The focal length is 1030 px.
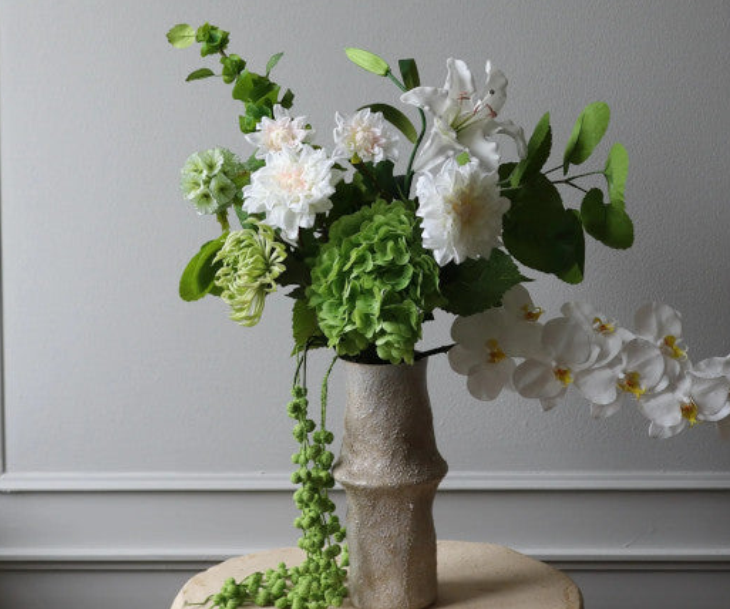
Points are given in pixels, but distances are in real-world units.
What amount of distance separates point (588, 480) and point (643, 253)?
1.40ft

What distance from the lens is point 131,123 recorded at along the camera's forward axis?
75.8 inches

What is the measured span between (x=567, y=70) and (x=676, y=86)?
199mm

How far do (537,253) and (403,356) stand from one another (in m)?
0.24

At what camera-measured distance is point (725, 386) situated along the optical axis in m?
1.31

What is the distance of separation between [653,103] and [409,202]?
0.78 meters

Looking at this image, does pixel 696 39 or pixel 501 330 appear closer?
pixel 501 330

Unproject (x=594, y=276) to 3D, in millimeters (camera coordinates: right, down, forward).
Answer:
(420, -51, 1895)

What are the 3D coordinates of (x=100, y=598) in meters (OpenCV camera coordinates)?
(-0.51, 0.57, 1.99)

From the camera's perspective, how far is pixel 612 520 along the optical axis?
6.26 ft

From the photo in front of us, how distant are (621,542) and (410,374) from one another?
2.65 ft

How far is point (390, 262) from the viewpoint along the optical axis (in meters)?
1.17

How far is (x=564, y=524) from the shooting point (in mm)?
1916

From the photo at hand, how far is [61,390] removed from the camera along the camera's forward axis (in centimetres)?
196

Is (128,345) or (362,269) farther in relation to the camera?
(128,345)

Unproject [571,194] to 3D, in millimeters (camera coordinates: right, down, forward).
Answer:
(372, -199, 1863)

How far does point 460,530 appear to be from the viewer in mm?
1930

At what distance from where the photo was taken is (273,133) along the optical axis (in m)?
1.23

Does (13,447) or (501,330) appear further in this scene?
(13,447)

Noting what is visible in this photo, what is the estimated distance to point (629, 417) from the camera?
6.22ft

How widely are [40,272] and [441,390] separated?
79 cm
